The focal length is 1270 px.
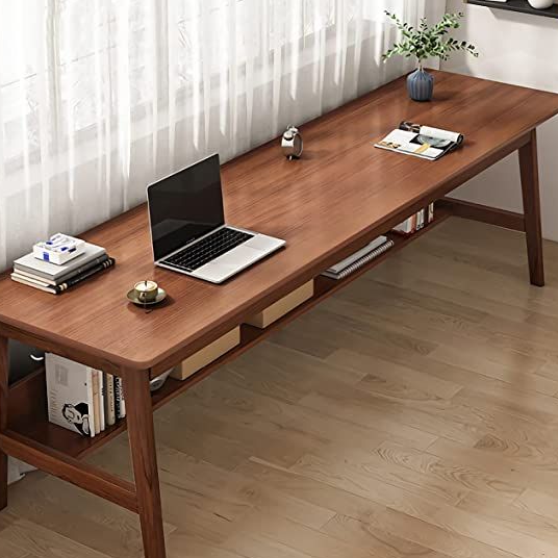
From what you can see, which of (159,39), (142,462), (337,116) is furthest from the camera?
(337,116)

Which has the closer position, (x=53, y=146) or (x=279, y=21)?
(x=53, y=146)

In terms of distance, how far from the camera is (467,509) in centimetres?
349

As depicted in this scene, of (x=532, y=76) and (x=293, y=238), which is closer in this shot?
(x=293, y=238)

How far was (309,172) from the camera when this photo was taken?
396 centimetres

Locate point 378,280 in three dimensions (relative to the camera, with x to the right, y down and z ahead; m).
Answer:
(0.37, 0.01, 4.74)

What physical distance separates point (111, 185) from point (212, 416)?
0.78m

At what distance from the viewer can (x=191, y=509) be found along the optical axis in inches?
138

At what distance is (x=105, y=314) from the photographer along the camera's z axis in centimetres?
313

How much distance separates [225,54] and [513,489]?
5.21ft

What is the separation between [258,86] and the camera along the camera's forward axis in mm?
4204

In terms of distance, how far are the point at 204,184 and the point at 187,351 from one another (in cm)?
63

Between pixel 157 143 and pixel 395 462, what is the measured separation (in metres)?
1.18

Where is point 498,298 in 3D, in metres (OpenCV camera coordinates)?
(0.80, 0.07, 4.61)

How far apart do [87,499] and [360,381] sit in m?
1.01

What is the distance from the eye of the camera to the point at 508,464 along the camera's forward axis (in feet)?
12.1

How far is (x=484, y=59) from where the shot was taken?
5.01 m

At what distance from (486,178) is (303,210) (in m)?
1.70

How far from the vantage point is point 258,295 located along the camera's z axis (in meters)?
3.20

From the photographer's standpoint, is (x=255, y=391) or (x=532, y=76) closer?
(x=255, y=391)

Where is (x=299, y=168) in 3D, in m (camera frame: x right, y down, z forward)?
(0.06, -0.35, 4.00)

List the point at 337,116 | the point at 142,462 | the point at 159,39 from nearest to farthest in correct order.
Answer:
the point at 142,462 < the point at 159,39 < the point at 337,116

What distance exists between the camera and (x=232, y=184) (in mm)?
3894
